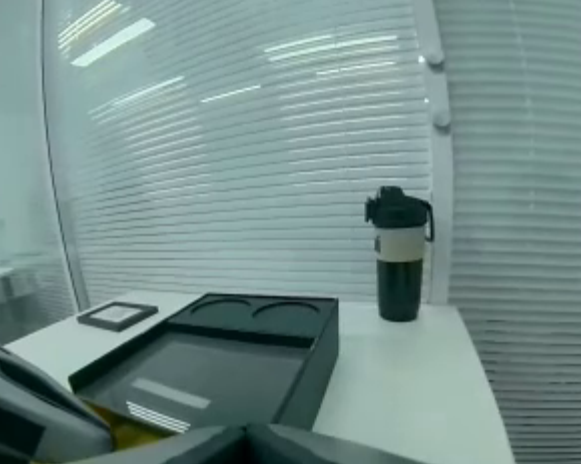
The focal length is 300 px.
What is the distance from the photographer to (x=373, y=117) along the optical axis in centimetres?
52.7

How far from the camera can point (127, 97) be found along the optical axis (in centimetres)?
68.4

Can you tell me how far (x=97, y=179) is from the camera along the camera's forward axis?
761mm

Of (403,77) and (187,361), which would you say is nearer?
(187,361)

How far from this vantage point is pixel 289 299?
387 millimetres

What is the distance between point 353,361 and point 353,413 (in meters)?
0.099

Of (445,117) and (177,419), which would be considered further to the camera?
(445,117)

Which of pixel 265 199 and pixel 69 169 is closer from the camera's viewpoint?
pixel 265 199

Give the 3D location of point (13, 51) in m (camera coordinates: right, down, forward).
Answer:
(-1.042, -0.761, 0.827)

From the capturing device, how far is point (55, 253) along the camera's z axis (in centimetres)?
88.2

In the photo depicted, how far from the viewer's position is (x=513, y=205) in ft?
1.548

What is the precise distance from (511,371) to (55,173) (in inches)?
52.57

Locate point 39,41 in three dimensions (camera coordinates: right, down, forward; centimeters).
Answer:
(-81.2, -68.4, 74.8)

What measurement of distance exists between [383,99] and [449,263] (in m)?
0.307

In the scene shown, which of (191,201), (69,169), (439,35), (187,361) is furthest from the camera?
(69,169)

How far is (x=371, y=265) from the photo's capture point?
0.566m

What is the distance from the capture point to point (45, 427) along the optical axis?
4.04 inches

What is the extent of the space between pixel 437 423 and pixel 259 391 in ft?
0.574

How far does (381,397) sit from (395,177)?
0.374m

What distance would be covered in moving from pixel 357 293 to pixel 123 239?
0.630 metres

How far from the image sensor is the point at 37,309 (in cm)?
101.1

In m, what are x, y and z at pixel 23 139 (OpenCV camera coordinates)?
(-0.960, -0.379, 0.858)

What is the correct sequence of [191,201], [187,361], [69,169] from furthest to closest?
[69,169]
[191,201]
[187,361]
